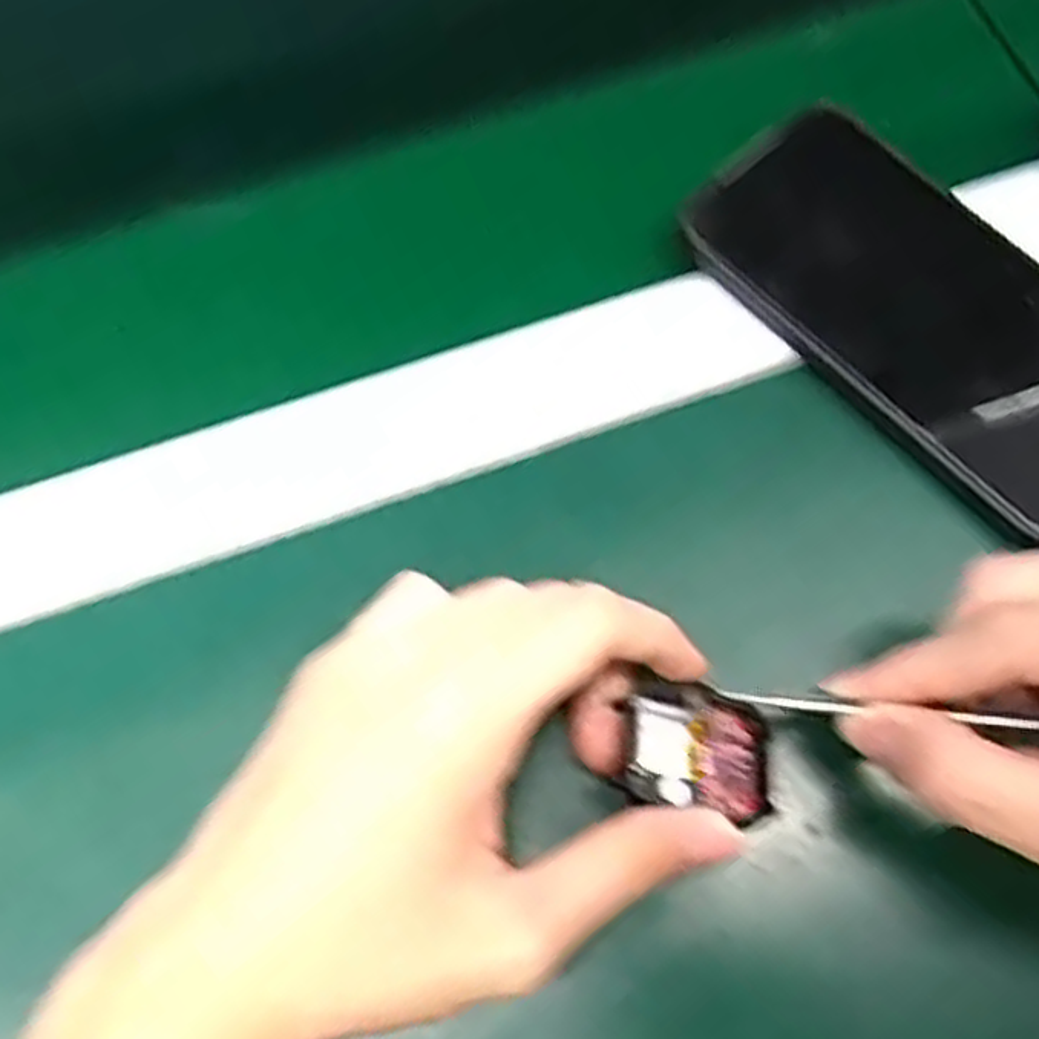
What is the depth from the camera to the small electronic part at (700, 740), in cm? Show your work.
Edges: (618, 771), (771, 810)
Physical size across the line of sight ≈ 4.4 cm
Apparent size = sqrt((771 - 618)^2 + (810 - 771)^2) = 158 px
Focal length ≈ 1040 px
Distance = focal length * physical size / apparent size = 1040 * 4.4 / 158 = 29.0 cm
